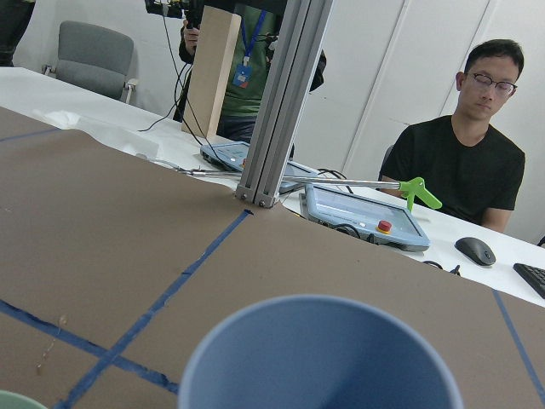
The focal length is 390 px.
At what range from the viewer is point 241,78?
5.043 feet

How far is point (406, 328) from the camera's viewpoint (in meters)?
0.200

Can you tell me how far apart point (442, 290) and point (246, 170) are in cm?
34.2

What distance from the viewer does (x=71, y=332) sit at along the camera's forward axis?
0.316 m

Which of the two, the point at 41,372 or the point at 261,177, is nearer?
the point at 41,372

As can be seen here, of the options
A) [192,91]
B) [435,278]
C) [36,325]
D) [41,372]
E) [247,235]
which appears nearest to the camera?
[41,372]

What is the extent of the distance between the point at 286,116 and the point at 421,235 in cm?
53.6

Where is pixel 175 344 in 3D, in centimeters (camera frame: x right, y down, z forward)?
(-8.3, 12.1, 33.5)

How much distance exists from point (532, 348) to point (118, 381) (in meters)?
0.487

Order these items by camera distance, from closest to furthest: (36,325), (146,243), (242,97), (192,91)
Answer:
(36,325), (146,243), (192,91), (242,97)

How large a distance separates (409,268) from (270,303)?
0.447 metres

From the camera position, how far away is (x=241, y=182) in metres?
0.641

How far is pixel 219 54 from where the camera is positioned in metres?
1.225

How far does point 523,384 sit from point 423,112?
2.156 meters

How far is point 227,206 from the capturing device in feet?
2.029

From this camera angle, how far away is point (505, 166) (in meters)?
1.374

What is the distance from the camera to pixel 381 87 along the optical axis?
7.708 feet

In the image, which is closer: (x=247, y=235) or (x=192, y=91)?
(x=247, y=235)

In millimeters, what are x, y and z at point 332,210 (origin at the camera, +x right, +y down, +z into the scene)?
(141, 16, 941)

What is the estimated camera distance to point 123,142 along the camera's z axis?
0.975 metres

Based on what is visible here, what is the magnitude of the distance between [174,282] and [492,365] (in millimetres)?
360

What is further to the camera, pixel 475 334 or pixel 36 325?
pixel 475 334

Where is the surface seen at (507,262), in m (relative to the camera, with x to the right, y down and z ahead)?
(0.609, 0.156, 1.026)
